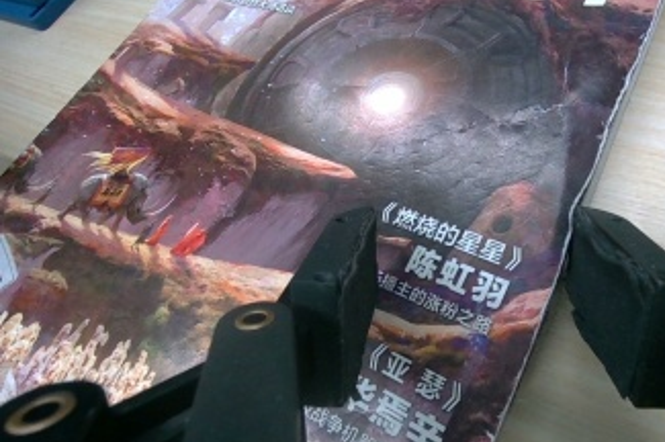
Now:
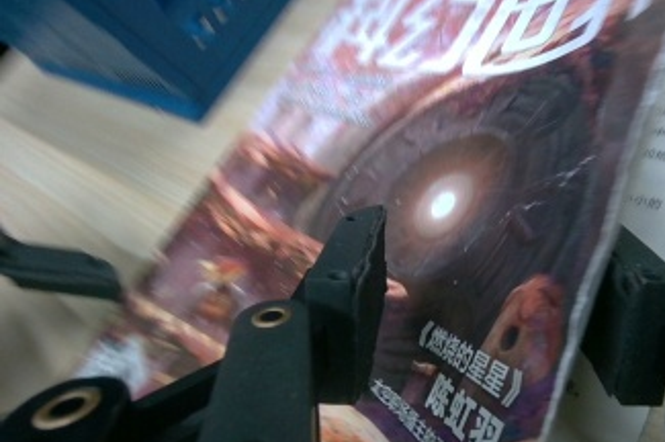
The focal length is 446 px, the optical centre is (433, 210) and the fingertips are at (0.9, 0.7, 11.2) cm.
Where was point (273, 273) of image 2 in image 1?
[186, 158]
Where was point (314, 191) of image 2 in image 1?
[232, 77]
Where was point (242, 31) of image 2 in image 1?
out of view
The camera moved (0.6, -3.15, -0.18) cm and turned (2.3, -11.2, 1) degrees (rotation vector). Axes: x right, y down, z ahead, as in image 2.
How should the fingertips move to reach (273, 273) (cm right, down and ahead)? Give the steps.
In image 1: (186, 158)
Lens distortion: small
Without the rotation = (186, 158) rotated by (-2.3, 11.2, -1) degrees = (290, 183)
Shift in y = 183 - 273 = -90 px
Pixels from centre = 183 - 210 = -27 px
Depth = (focal length × move down - pixels from centre × move ahead) / shift = (446 × (-3.15) - (-27) × (-0.18)) / (-90) = (-1404.9 - 4.86) / (-90) = -1409.76 / (-90) = 15.7 cm
Right of the camera = (x - centre x) × depth / focal length = (273 - 433) × 15.7 / 446 = -5.6 cm
Down from the camera = (y - centre y) × depth / focal length = (273 - 210) × 15.7 / 446 = 2.2 cm
From the fingertips = (right, down, depth) - fingertips = (-5.6, 2.2, 15.7) - (0.9, 0.7, 11.2) = (-6.5, 1.5, 4.5) cm
Is that point where the fingertips would close? no
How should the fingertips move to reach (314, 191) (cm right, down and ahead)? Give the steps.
In image 1: (232, 77)
Lens distortion: small
Without the rotation = (232, 77) rotated by (-2.3, 11.2, -1) degrees = (329, 107)
Shift in y = 107 - 191 = -84 px
Pixels from centre = 107 - 210 = -103 px
Depth = (focal length × move down - pixels from centre × move ahead) / shift = (446 × (-3.15) - (-103) × (-0.18)) / (-84) = (-1404.9 - 18.54) / (-84) = -1423.44 / (-84) = 16.9 cm
Right of the camera = (x - centre x) × depth / focal length = (314 - 433) × 16.9 / 446 = -4.5 cm
Down from the camera = (y - centre y) × depth / focal length = (191 - 210) × 16.9 / 446 = -0.7 cm
From the fingertips = (right, down, depth) - fingertips = (-4.5, -0.7, 16.9) - (0.9, 0.7, 11.2) = (-5.4, -1.4, 5.7) cm
Is that point where the fingertips would close? no
